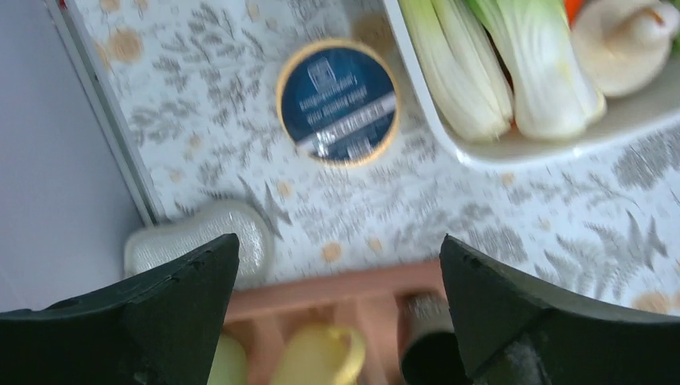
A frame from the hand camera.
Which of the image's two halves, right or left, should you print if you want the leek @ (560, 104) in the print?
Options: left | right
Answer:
right
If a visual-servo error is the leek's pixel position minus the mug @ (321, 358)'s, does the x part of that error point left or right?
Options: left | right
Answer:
right
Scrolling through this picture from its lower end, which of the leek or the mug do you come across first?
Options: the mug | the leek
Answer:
the mug
